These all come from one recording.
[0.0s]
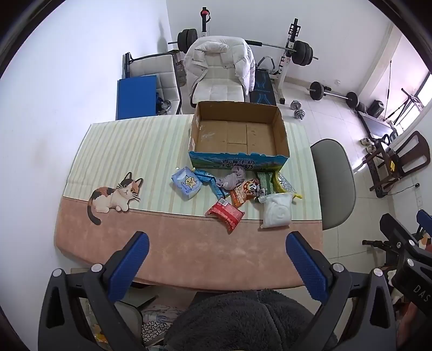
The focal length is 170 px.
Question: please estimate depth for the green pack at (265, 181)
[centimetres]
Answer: 57.7 centimetres

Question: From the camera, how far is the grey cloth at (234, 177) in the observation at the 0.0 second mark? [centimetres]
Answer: 57.8 centimetres

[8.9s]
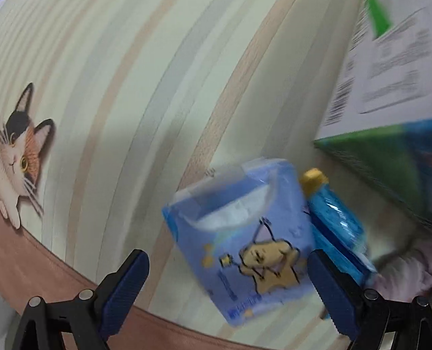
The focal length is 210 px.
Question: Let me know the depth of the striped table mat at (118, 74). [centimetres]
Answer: 12.1 centimetres

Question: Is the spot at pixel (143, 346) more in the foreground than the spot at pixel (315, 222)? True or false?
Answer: false

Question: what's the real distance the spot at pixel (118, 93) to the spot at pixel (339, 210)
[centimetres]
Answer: 15.7 centimetres

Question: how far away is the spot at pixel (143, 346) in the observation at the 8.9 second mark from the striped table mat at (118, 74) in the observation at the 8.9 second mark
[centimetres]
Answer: 22.9 centimetres

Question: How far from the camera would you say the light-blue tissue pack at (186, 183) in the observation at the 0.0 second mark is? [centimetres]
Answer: 58.6 centimetres

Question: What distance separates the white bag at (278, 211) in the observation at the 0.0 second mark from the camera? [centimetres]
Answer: 51.4 centimetres

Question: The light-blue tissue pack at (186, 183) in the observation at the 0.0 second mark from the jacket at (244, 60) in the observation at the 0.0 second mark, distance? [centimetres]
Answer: 119.8 centimetres

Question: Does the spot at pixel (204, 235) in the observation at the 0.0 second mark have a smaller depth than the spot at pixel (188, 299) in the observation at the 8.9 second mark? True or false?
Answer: false

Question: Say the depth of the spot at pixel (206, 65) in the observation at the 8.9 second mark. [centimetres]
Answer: 12.0 centimetres

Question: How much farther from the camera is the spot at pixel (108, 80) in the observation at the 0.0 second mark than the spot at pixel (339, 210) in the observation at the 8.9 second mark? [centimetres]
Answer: 67.3 centimetres

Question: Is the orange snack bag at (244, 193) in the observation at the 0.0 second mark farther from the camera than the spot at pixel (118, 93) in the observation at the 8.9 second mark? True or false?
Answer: true

